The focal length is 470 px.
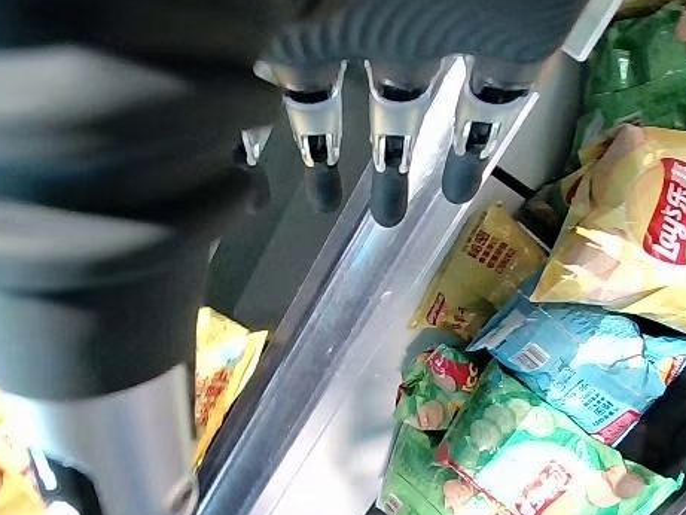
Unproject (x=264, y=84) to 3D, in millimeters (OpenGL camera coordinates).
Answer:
(-11, 23, -66)

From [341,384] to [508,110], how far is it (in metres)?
0.18

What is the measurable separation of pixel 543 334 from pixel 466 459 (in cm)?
15.9

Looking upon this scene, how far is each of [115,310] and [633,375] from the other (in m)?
0.54

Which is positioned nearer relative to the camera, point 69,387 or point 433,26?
point 69,387

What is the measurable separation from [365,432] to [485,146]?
570 mm

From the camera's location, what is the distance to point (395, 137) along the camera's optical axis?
0.16 meters

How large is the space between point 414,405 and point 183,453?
513 mm

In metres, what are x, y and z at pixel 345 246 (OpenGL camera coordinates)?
(0.002, 0.006, -0.281)

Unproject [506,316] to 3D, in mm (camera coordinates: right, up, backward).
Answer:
(171, -63, -500)

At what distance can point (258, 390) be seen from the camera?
283mm

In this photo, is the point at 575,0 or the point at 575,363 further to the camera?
the point at 575,363

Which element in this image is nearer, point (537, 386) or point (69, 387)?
point (69, 387)

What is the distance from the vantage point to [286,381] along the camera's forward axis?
28.0 cm

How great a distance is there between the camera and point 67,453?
6.1cm

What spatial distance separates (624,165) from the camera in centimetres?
44.1

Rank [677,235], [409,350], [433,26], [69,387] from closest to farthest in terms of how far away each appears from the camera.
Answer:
[69,387], [433,26], [677,235], [409,350]

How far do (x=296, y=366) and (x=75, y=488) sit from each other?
21.9 centimetres

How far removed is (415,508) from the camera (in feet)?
1.85

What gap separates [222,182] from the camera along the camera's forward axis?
0.06 metres

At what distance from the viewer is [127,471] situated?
6.5 centimetres

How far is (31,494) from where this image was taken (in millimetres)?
361

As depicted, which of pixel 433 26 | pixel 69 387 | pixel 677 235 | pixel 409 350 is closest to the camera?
pixel 69 387
